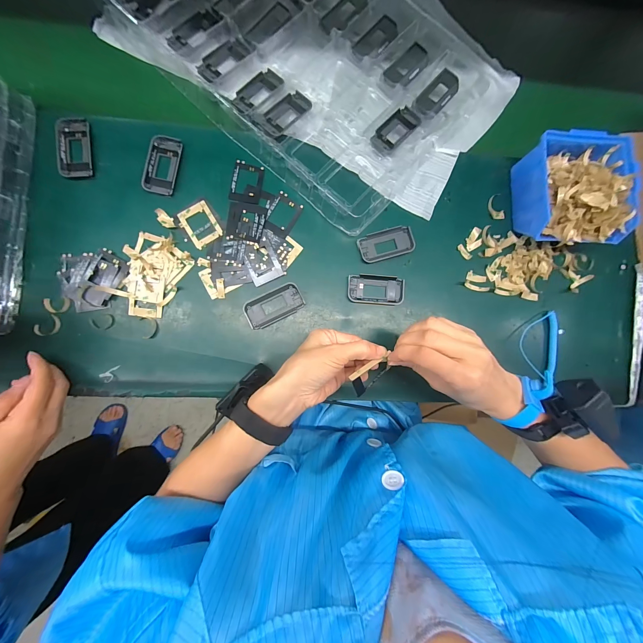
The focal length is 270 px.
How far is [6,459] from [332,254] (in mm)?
405

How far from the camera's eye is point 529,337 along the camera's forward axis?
0.391 m

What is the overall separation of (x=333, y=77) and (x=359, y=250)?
0.260 metres

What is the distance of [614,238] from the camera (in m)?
0.359

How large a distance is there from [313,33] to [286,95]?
10.5 cm

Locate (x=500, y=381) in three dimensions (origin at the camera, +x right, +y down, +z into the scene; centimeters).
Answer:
(17.3, 5.9, 26.3)

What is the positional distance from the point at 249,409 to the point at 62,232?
333 mm

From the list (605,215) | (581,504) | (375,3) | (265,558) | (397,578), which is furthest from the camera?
(375,3)

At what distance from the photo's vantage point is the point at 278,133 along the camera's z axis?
1.186 ft

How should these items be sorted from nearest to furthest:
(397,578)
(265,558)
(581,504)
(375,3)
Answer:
(397,578) < (265,558) < (581,504) < (375,3)

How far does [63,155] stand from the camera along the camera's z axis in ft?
1.115

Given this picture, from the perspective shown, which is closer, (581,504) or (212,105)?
(581,504)

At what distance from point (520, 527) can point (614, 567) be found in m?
0.056

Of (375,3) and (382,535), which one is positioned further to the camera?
(375,3)

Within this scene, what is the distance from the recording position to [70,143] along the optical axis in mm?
345

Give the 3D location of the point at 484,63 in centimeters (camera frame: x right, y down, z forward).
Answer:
(24.8, -39.2, 41.4)

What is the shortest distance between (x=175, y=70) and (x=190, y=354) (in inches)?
14.99

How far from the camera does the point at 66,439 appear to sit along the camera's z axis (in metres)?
0.967

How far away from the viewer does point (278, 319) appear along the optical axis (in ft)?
1.177

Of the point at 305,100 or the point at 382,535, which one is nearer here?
the point at 382,535

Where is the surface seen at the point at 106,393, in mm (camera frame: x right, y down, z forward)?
(-264, 88, 333)

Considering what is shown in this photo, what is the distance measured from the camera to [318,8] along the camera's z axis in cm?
38.5

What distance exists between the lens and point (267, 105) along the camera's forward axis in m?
0.368
